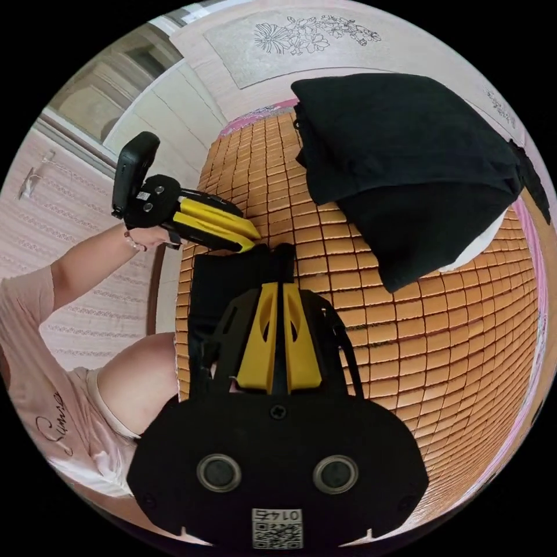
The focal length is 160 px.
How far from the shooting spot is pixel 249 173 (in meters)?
0.317

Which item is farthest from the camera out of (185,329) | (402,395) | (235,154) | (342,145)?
(235,154)

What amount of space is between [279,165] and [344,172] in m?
0.233

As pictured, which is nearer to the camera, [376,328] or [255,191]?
[376,328]

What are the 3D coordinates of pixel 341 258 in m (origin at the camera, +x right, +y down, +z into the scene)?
(0.087, -0.035, 0.217)

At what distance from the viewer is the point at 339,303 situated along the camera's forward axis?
8.14 inches

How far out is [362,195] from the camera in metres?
0.151

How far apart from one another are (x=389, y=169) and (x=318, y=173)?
0.249ft

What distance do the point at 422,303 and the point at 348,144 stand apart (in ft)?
0.692

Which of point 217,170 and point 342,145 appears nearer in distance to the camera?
point 342,145

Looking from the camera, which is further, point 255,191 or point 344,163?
point 255,191

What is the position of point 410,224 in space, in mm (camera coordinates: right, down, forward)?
(122, -55, 116)

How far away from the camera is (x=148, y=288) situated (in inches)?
44.34

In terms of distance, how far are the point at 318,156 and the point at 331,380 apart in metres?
0.205

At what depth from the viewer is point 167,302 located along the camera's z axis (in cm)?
113.9

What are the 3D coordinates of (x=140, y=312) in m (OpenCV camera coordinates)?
(-1.132, 0.234, 1.024)

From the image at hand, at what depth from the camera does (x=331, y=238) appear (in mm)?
228

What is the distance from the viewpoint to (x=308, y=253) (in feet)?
0.766

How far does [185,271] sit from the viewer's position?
11.68 inches

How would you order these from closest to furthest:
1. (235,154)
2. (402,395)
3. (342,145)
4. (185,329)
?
(342,145) → (402,395) → (185,329) → (235,154)

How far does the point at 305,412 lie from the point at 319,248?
216mm

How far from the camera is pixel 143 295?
41.81 inches

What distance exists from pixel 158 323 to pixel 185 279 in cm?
125.1
